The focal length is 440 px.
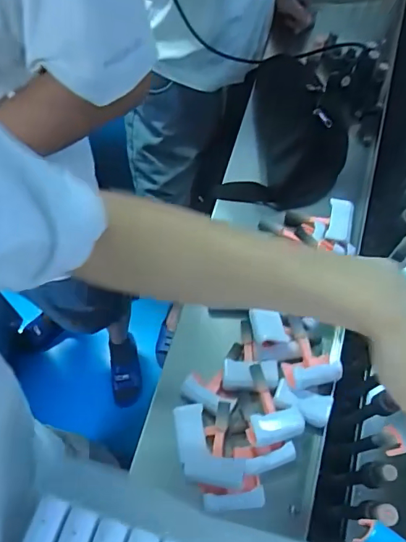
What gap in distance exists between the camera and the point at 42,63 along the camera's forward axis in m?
0.460

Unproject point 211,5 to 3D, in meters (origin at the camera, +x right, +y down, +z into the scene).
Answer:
(0.011, -0.455, 0.874)

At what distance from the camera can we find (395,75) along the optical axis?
0.843 metres

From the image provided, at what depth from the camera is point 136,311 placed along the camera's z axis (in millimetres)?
1599

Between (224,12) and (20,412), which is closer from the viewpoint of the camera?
(20,412)

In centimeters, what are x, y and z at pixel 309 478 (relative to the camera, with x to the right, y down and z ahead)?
(14.2, 27.6, 55.6)

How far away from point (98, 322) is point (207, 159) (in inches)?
17.96

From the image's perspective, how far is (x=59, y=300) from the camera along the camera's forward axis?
880mm

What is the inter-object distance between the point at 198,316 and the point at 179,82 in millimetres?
524

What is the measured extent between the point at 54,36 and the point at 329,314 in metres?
0.361

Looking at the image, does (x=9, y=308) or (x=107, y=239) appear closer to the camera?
(x=107, y=239)

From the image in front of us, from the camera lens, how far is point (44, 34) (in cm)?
44.4

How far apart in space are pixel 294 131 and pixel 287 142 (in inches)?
0.77

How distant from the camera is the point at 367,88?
2.928ft

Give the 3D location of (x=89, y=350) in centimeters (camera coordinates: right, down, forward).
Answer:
(-41.8, 29.6, 157.6)

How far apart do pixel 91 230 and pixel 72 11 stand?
0.242m

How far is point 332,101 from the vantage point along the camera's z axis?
3.051 ft

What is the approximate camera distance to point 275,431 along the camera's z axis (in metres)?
0.547

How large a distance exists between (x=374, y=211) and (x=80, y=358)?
1151 mm

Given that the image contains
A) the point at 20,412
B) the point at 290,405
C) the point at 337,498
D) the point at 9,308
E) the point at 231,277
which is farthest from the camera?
the point at 9,308

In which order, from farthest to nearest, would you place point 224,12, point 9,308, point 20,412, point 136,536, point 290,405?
point 9,308
point 224,12
point 290,405
point 20,412
point 136,536

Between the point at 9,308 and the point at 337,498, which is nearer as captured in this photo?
the point at 337,498

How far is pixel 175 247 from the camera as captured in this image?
33.5 centimetres
